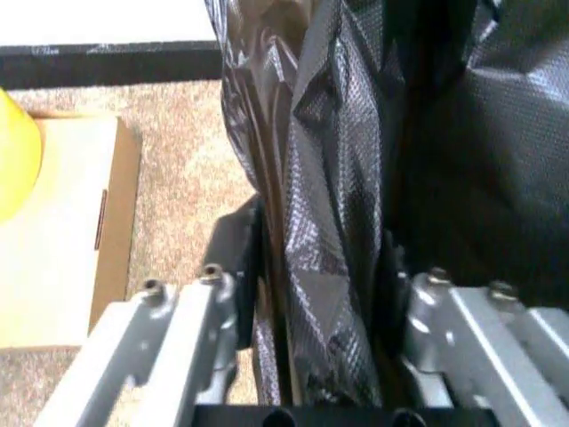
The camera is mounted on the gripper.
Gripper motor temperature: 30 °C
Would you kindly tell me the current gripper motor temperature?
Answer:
It is 30 °C.
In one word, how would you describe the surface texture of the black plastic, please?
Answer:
Dimpled
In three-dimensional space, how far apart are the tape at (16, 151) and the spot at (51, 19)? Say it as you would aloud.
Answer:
one hundred twenty-nine millimetres
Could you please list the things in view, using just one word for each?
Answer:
Bag, box, carpet, gripper, wall
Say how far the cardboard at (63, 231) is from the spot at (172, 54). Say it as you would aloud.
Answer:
two hundred four millimetres
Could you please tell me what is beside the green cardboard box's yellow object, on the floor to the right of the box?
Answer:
Carpet, but the box is brown, not green.
